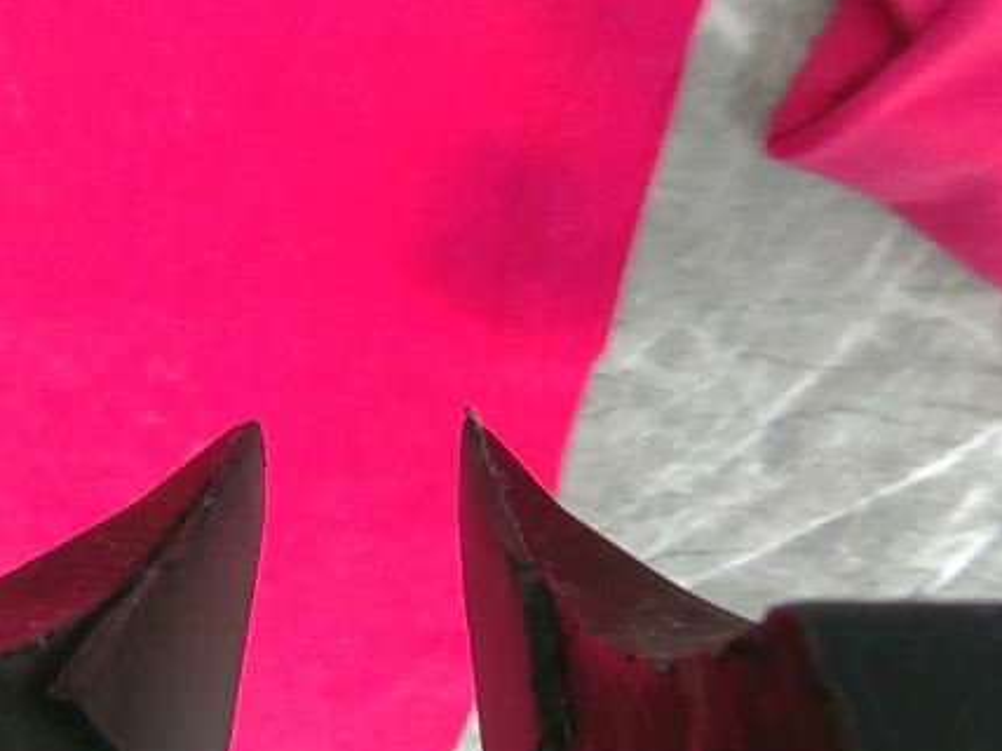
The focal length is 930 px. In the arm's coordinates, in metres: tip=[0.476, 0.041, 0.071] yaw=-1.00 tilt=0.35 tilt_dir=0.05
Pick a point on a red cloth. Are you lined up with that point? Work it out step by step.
Red cloth: pixel (960, 90)
Where the gripper would land: (322, 279)
Error right in the image ≈ 0.119 m
Error up in the image ≈ 0.041 m
Image right, in the arm's axes = (cos(yaw), sin(yaw)) = (cos(-1.00), sin(-1.00)) = (0.540, -0.841)
Image up, in the arm's axes = (-sin(yaw), cos(yaw)) = (0.841, 0.540)
Move = error right × image right + error up × image up = 0.119 × (0.540, -0.841) + 0.041 × (0.841, 0.540) = (0.099, -0.078) m
New position = tip + move = (0.476, 0.041) + (0.099, -0.078) = (0.575, -0.037) m
Distance to move = √(0.099² + (-0.078)²) = 0.126 m
Lined up (within 0.02 m)? 0.126 ≥ 0.02, so no
